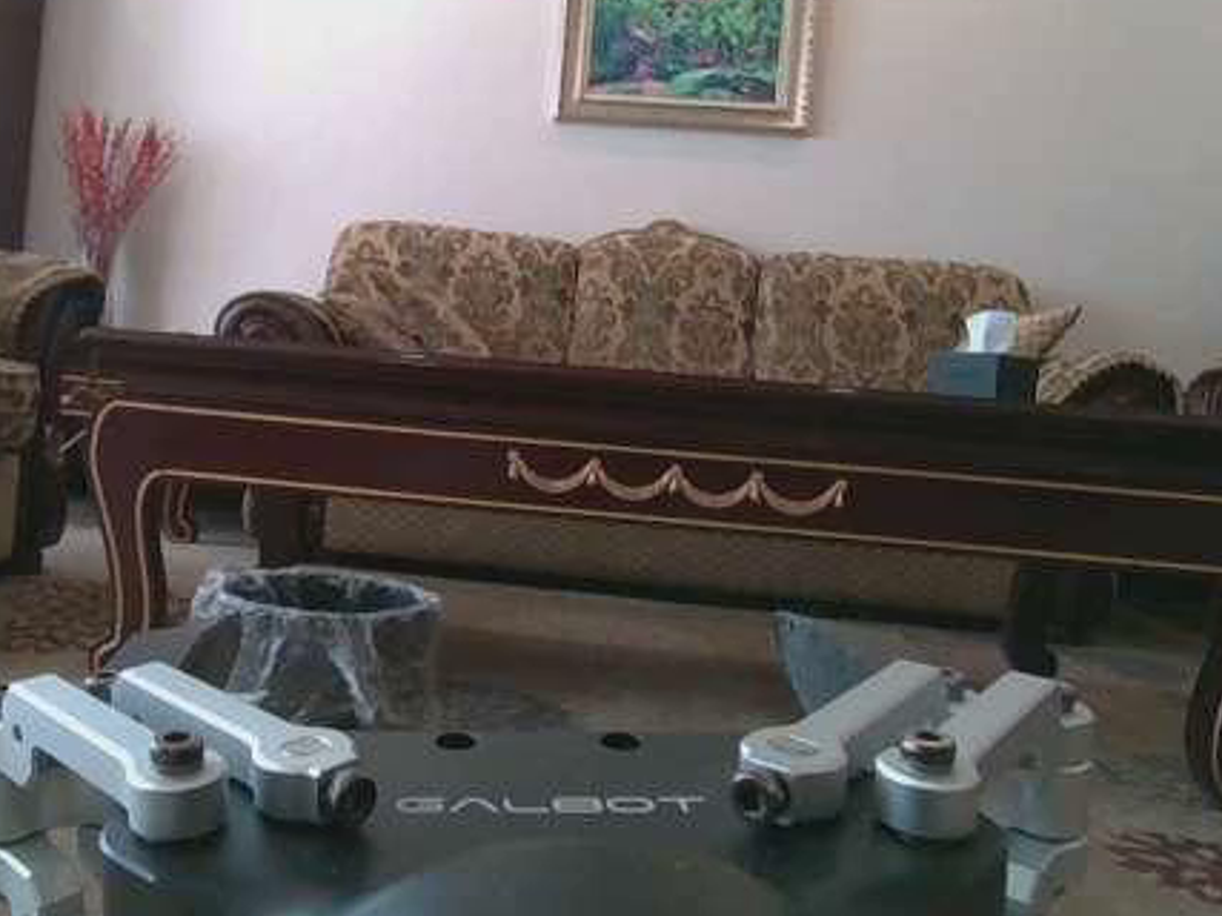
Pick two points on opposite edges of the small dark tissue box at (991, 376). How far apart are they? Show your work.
Physical size ≈ 16.6 cm
Edge pixels: (928, 373), (1037, 379)
Size in pixels = √((1037 - 928)² + (379 - 373)²) = 109 px
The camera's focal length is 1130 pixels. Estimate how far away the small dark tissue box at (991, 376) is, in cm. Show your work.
Distance from the camera = focal length · physical size / size in pixels = 1130 · 16.6 / 109 = 172.1 cm
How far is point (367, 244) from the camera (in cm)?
340.7
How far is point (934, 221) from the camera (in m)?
3.474
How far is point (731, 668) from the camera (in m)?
2.015
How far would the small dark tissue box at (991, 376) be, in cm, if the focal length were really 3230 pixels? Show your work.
Distance from the camera = focal length · physical size / size in pixels = 3230 · 16.6 / 109 = 491.9 cm
